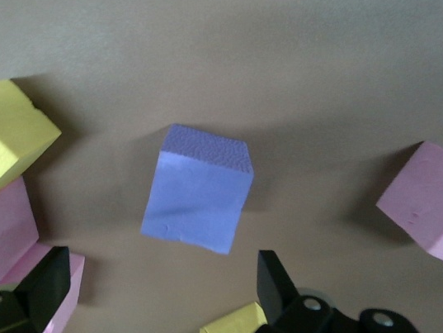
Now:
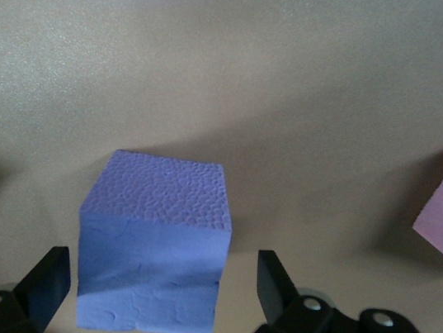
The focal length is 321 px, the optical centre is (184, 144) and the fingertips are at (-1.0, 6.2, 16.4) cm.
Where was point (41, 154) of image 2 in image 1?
[118, 121]
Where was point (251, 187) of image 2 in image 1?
[264, 161]
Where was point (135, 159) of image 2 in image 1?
[187, 130]
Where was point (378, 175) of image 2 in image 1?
[355, 163]
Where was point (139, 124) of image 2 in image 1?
[191, 107]
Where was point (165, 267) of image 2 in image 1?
[207, 195]
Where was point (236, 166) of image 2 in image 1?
[255, 145]
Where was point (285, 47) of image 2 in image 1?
[298, 65]
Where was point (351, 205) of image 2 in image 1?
[333, 183]
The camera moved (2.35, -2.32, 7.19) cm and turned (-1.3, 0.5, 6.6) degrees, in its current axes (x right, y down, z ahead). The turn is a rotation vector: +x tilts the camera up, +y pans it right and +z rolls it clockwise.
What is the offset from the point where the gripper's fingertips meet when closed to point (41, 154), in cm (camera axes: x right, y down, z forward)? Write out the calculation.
In image 1: (118, 121)
Lens distortion: small
Corrected for the turn = (118, 121) rotated by (1.3, -0.5, -6.6) degrees = (112, 122)
Disparity in x = 112 - 41 = 71 px
Pixels from centre = 112 - 184 = -72 px
Depth = (focal length * move right - pixels from centre * move ahead) / disparity = (321 * 2.35 - (-72) * 7.19) / 71 = (754.35 - (-517.68)) / 71 = 1272.03 / 71 = 17.9 cm
Right of the camera = (x - centre x) * depth / focal length = (41 - 184) * 17.9 / 321 = -8.0 cm
Down from the camera = (y - centre y) * depth / focal length = (154 - 144) * 17.9 / 321 = 0.6 cm
Offset = (right, down, depth) - fingertips = (-8.0, 0.6, 17.9) - (-1.0, 6.2, 16.4) = (-7.0, -5.6, 1.5) cm
Between the fingers? no
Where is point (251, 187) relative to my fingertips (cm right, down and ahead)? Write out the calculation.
In image 1: (264, 161)
Lens distortion: small
Corrected for the turn = (264, 161) rotated by (1.3, -0.5, -6.6) degrees = (262, 145)
Disparity in y = 145 - 187 = -42 px
Pixels from centre = 145 - 144 = 1 px
Depth = (focal length * move down - pixels from centre * move ahead) / disparity = (321 * (-2.32) - 1 * 7.19) / (-42) = (-744.72 - 7.19) / (-42) = -751.91 / (-42) = 17.9 cm
Right of the camera = (x - centre x) * depth / focal length = (251 - 184) * 17.9 / 321 = 3.7 cm
Down from the camera = (y - centre y) * depth / focal length = (187 - 144) * 17.9 / 321 = 2.4 cm
Offset = (right, down, depth) - fingertips = (3.7, 2.4, 17.9) - (-1.0, 6.2, 16.4) = (4.7, -3.8, 1.5) cm
Between the fingers? no
